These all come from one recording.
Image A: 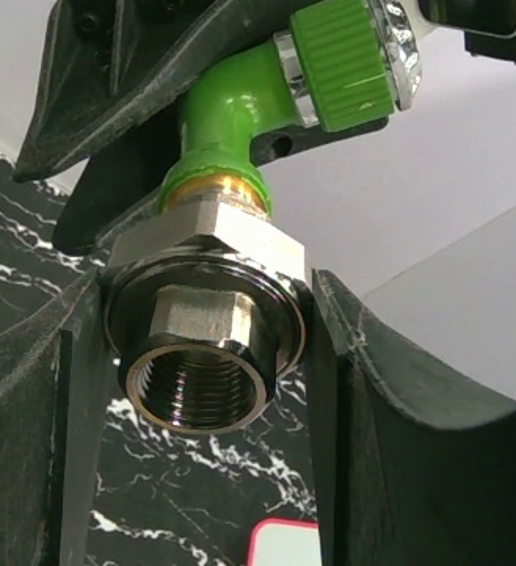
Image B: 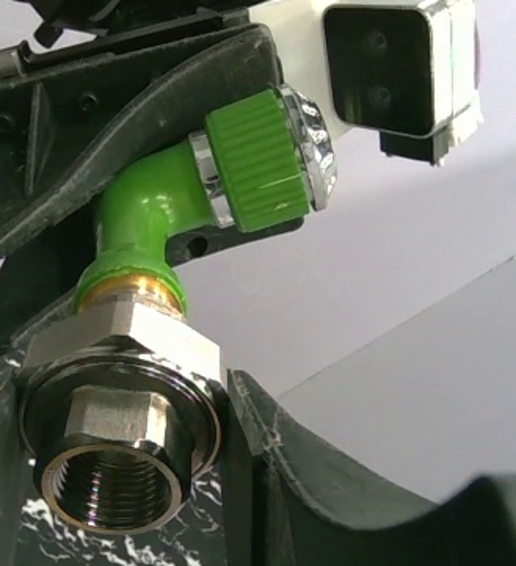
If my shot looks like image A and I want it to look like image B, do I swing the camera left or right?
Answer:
right
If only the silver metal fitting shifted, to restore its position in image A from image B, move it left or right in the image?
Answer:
right
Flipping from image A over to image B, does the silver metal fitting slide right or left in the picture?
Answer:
left
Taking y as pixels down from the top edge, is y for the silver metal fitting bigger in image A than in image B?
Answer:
no
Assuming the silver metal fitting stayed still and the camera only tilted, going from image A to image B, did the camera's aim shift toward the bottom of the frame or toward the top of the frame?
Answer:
toward the top of the frame
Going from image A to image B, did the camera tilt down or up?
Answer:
up
